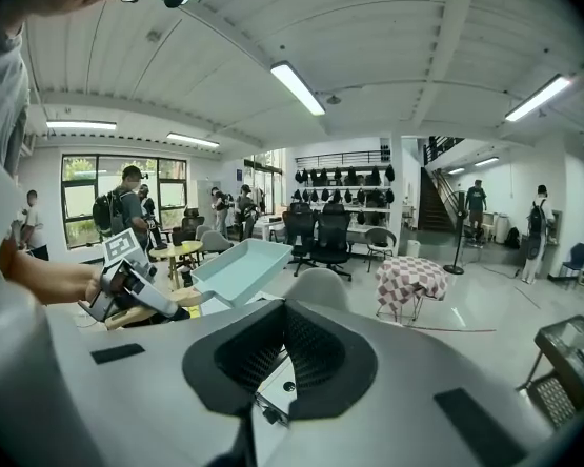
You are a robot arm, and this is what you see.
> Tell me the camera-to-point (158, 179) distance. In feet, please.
around 11.7 feet
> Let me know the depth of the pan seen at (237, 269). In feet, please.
around 1.3 feet
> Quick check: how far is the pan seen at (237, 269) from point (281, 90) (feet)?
around 8.9 feet
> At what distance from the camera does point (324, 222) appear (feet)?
around 8.3 feet
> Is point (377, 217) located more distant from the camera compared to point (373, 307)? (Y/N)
Y
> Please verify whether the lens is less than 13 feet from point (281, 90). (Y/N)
Y
